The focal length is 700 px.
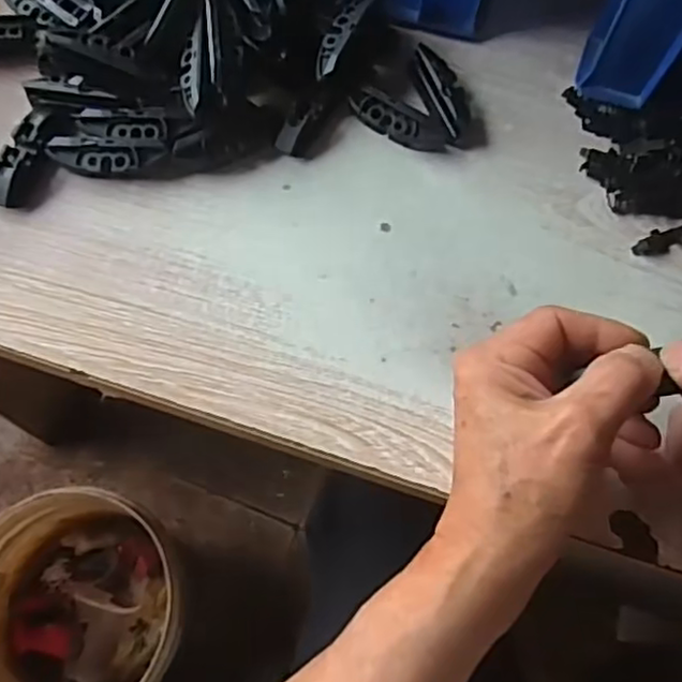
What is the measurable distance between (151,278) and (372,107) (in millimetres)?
170

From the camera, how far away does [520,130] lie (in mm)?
438

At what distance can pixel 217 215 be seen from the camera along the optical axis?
1.351 ft

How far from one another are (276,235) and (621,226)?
209 millimetres

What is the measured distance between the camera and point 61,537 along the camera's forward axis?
3.262 ft

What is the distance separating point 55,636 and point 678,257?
923mm

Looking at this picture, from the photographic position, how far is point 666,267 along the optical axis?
410 millimetres

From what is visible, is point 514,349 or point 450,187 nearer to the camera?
point 514,349

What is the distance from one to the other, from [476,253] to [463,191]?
0.140 feet

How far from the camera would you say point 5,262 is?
15.60 inches

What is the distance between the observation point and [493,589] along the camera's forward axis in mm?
287

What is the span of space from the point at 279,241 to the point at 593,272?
7.30 inches

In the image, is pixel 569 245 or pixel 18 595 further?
pixel 18 595

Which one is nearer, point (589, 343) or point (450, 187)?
point (589, 343)

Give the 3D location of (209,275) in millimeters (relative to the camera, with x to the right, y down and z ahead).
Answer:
(-75, -39, 398)

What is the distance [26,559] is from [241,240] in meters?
0.746

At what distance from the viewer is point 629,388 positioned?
28.7 cm

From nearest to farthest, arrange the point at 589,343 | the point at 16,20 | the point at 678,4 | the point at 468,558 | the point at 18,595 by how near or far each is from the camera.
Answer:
the point at 468,558 < the point at 589,343 < the point at 678,4 < the point at 16,20 < the point at 18,595

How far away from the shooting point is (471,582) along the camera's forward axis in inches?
11.26

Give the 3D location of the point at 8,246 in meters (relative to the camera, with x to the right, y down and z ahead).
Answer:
(-0.192, -0.056, 0.400)

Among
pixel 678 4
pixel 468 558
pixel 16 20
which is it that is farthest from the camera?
pixel 16 20

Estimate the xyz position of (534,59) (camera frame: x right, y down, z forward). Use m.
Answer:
(0.132, -0.193, 0.461)

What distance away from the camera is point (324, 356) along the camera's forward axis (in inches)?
15.19
